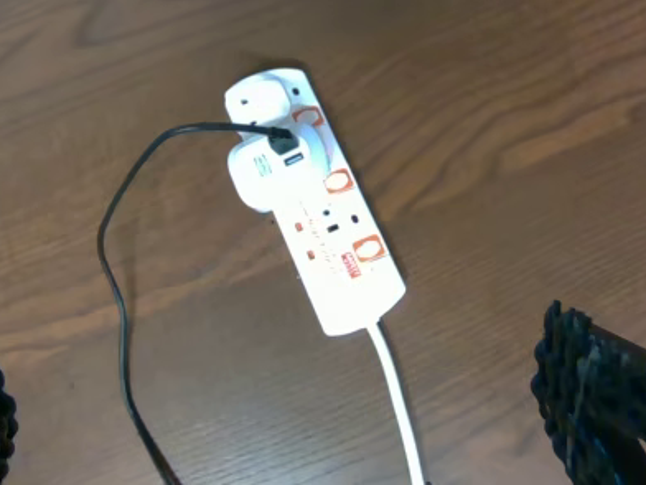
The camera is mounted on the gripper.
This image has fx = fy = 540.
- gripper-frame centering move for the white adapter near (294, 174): 2.6 cm to the right, then 7.6 cm down
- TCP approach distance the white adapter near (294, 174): 27.0 cm
